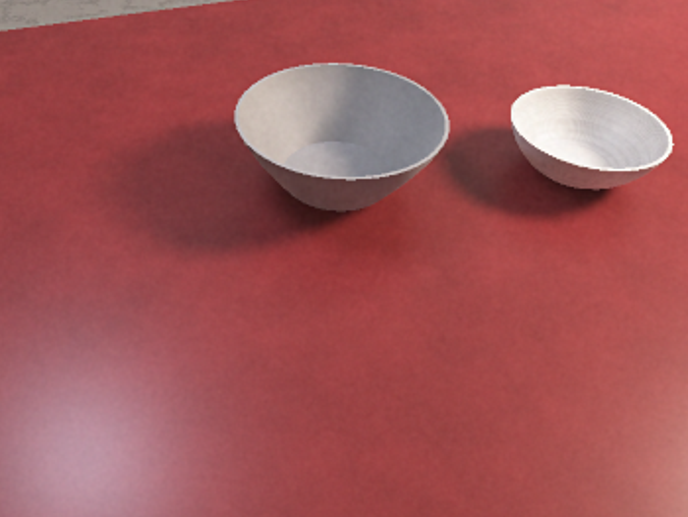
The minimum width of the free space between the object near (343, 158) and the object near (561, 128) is 2.6 inches.
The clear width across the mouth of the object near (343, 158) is 6.6 inches.
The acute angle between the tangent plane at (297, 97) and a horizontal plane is 59°.
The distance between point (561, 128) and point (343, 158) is 8.3 inches.
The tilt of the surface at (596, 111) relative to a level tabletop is 62°.
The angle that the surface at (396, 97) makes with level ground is 62°.
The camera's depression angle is 44°.
